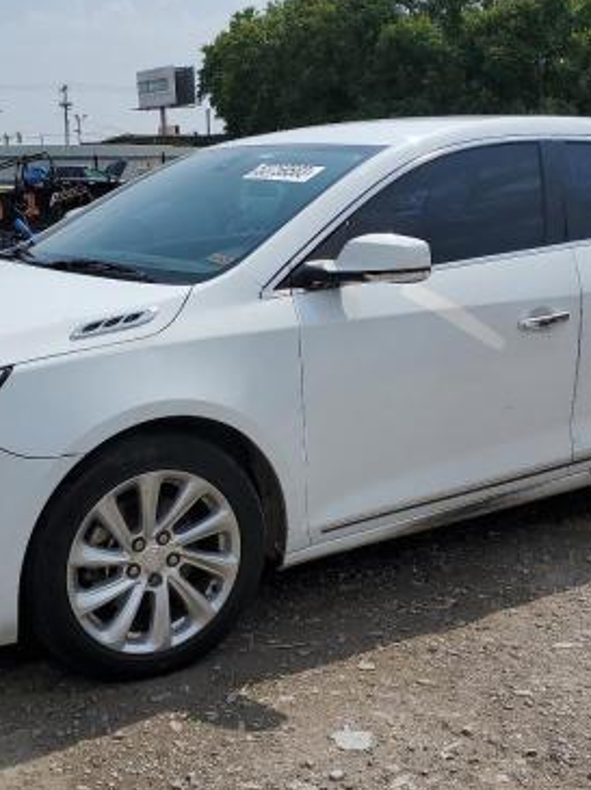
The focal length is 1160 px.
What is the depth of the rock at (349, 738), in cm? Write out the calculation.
Opposite edges: (331, 737), (373, 743)
Actual size ≈ 11.7 cm
Size in pixels = √((373 − 331)² + (743 − 737)²) = 42 px
Depth = focal length × actual size ÷ size in pixels = 1160 × 11.7 ÷ 42 = 323.1 cm
